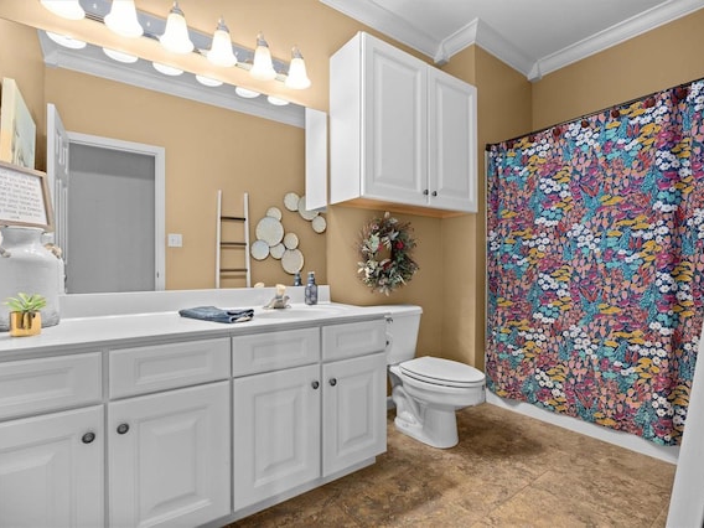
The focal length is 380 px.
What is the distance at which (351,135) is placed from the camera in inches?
86.8

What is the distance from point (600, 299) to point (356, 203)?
153 cm

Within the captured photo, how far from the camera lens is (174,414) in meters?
1.28

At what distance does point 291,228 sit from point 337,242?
0.34 m

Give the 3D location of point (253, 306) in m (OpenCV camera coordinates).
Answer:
(-0.52, 0.22, 1.99)

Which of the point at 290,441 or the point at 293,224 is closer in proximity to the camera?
the point at 290,441

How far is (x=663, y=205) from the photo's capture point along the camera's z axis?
2.01m

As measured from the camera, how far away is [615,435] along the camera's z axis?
2229 mm

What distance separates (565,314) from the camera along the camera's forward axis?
241 centimetres

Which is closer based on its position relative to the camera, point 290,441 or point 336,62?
point 290,441

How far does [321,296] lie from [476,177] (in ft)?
4.65

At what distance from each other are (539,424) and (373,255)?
1.52m

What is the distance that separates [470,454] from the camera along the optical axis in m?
2.10

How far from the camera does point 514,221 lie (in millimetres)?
2679

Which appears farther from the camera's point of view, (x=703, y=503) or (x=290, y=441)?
(x=290, y=441)

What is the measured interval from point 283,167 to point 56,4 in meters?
1.13

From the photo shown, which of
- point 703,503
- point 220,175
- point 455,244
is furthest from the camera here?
point 455,244

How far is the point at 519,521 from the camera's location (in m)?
1.56

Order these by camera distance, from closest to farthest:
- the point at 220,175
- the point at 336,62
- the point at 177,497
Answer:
the point at 177,497 → the point at 220,175 → the point at 336,62

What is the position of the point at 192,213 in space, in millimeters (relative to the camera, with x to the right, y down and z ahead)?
(-754, -238, 1800)

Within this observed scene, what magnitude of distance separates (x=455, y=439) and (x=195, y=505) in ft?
4.72

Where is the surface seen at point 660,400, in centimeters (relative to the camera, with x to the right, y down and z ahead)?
(159, 71, 202)

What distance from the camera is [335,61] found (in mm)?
2322
